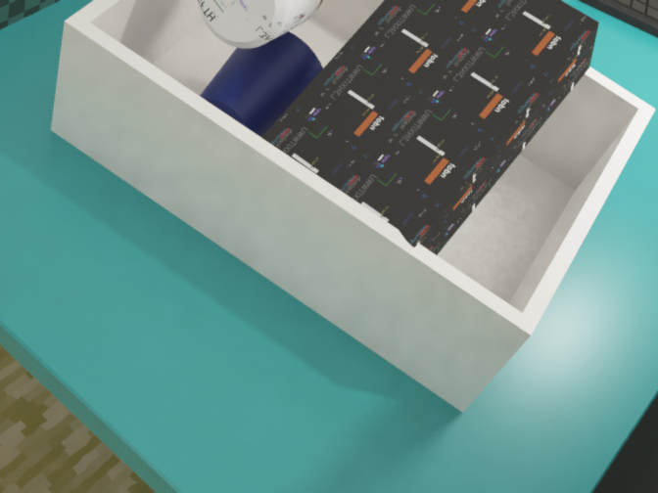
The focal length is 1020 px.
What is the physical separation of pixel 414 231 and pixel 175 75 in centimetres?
30.4

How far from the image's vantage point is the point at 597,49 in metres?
1.12

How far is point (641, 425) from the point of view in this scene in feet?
3.69

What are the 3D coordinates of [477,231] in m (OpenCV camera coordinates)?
(0.131, -0.013, 0.905)

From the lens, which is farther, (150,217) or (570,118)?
(570,118)

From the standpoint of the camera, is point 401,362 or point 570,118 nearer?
point 401,362

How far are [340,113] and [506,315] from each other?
0.19 m

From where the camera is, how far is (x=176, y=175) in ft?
2.59

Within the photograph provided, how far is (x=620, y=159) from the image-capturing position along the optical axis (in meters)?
0.84

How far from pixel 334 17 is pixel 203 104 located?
0.975 feet

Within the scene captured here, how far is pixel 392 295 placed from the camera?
29.48 inches

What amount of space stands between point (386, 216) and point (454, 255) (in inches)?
6.75

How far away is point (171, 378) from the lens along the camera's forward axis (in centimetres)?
73.7

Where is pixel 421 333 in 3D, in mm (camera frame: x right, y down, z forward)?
(69, 64, 758)

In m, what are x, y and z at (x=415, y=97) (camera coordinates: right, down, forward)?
(0.064, -0.111, 0.757)

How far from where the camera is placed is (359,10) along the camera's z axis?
0.97 m

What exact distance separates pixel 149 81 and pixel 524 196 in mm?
382

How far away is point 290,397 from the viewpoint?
2.482 ft

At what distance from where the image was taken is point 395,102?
2.486 ft

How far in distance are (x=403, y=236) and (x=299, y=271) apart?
0.344 feet
